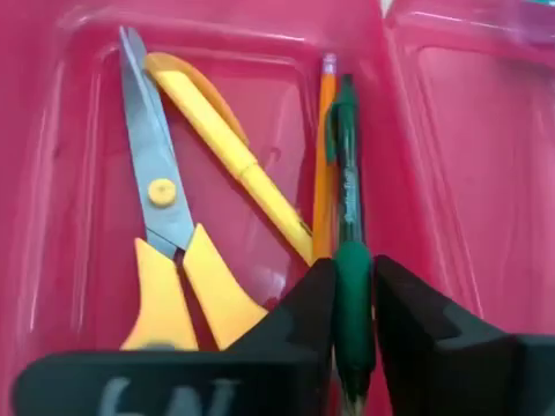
what is the distance from camera to the spot at pixel (520,94) minus the distance to the spot at pixel (376,123)
Answer: 1.9 inches
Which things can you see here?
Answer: Scissors, a yellow marker-like item, an orange pencil, a green pen, pink-red trays and a black gripper.
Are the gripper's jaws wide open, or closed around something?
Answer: Closed around a green pen.
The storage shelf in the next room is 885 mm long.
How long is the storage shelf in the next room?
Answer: 885 mm
Give me the depth of the spot at pixel (222,161).
Answer: 5.9 inches
Please tell me the depth of the point @ (38,173) as seen from the camera.
Answer: 5.5 inches
From where this photo was taken, how far away is the slim green pen @ (346,173)?
Answer: 4.7 inches
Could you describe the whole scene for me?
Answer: A black gripper is holding a green pen over a pinkish-red plastic tray. In the tray are a pair of scissors with yellow handles, a yellow marker-like item and an orange pencil. Part of another tray of a similar colour shows on the right.
